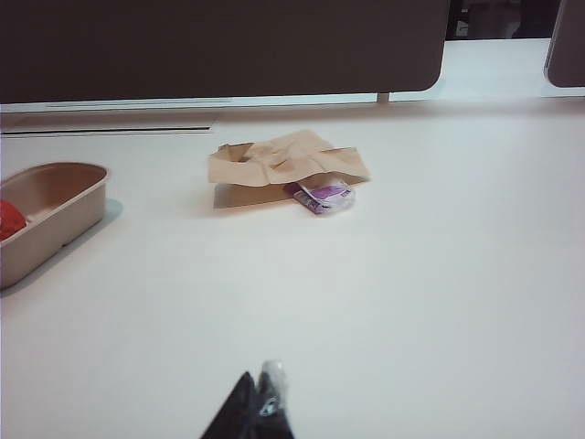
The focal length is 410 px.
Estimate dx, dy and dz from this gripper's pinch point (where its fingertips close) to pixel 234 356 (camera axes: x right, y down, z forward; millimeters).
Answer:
(-35, 58, 192)

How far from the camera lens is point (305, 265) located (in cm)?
37.3

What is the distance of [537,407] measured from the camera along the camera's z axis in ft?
0.810

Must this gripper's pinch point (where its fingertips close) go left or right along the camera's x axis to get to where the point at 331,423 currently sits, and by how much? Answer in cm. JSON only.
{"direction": "right", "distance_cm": 2.8}

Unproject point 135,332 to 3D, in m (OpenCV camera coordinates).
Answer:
(-0.121, 0.085, 0.311)

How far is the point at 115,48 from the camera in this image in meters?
0.758

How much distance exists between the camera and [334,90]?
2.600 feet

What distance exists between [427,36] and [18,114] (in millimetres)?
800

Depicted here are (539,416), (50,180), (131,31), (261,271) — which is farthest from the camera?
(131,31)

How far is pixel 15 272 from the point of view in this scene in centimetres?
35.8

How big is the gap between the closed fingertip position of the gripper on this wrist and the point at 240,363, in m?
0.200

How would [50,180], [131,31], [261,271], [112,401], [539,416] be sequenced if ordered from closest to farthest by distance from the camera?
[539,416] → [112,401] → [261,271] → [50,180] → [131,31]

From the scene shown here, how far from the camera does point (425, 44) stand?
29.17 inches

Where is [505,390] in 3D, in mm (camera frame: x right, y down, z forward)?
(129, 106, 258)

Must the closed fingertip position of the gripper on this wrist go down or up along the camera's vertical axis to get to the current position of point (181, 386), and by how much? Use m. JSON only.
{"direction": "down", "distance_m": 0.071}

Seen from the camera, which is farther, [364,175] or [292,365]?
[364,175]

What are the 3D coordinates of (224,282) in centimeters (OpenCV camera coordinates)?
(-6.3, 5.5, 35.8)

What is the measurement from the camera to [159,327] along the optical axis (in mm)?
314

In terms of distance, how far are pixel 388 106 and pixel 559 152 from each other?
1.026 feet

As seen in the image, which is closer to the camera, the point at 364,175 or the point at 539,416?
the point at 539,416

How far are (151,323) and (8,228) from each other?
154 millimetres

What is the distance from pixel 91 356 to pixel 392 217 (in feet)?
0.991

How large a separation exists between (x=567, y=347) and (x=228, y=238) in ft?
0.966

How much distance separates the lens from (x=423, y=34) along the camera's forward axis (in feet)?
2.400

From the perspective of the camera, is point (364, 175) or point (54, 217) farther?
point (364, 175)

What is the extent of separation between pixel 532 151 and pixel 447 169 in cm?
14.1

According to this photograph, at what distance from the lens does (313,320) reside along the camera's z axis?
0.315m
